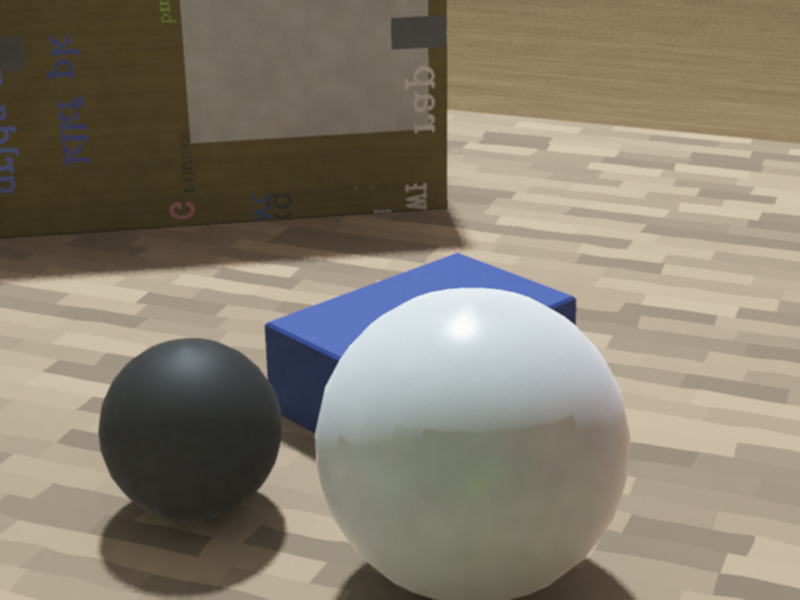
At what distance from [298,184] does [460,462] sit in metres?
0.26

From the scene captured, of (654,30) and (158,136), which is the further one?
(654,30)

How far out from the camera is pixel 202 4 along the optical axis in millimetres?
507

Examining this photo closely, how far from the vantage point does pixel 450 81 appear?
354.2cm

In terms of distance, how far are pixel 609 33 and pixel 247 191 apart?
11.573 ft

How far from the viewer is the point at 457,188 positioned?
1.872ft

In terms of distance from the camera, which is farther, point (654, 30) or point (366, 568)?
point (654, 30)

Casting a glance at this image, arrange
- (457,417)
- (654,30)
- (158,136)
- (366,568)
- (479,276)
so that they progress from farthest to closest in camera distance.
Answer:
(654,30) → (158,136) → (479,276) → (366,568) → (457,417)

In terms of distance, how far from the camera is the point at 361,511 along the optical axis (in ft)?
0.98

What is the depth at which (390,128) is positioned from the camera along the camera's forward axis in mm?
534

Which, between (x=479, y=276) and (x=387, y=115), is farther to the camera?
(x=387, y=115)

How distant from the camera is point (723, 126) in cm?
318.3

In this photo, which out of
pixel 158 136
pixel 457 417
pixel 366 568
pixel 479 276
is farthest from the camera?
pixel 158 136

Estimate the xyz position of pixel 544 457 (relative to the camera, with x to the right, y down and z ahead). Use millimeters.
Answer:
(28, 30, 290)

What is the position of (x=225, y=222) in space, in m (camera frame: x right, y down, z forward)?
(-0.062, -0.028, 0.539)

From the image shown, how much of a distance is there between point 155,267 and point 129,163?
0.04 meters

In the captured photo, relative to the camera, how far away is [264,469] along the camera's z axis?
1.137 feet

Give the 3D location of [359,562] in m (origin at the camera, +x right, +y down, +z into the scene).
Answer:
(-0.009, 0.059, 0.340)

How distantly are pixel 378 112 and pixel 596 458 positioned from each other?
25.8 cm

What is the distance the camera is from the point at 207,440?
33.4 centimetres

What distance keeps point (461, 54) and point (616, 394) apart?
3.52m

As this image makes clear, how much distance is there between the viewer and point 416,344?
0.30 metres

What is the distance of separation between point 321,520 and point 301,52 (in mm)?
213
